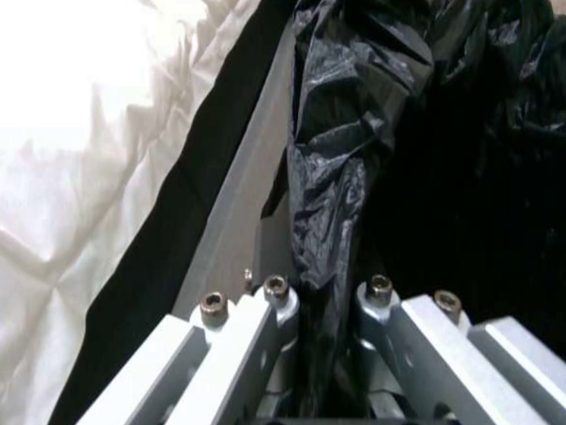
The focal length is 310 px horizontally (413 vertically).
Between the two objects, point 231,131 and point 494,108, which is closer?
point 494,108

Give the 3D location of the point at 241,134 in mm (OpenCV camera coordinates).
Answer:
(-93, -132, 703)

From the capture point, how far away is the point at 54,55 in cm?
30.1

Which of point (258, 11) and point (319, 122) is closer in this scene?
point (319, 122)

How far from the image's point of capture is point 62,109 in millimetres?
295

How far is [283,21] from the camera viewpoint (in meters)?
1.022

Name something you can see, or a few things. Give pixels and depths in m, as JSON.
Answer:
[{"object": "crinkly black bag", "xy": [336, 143], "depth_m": 0.113}]

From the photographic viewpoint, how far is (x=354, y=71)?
111mm

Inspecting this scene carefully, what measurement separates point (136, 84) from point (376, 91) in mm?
340

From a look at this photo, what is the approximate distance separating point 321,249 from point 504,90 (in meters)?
0.130

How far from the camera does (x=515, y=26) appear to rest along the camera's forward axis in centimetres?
15.4

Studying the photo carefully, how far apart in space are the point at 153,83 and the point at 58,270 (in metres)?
0.202

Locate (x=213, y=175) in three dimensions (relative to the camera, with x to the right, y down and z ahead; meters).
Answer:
(-0.133, -0.052, 0.593)

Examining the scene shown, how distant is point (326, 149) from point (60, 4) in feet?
1.173

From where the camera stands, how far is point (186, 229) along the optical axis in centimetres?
51.1

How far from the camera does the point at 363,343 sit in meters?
0.102

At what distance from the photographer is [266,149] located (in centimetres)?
73.9

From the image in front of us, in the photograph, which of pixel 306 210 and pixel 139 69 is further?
pixel 139 69
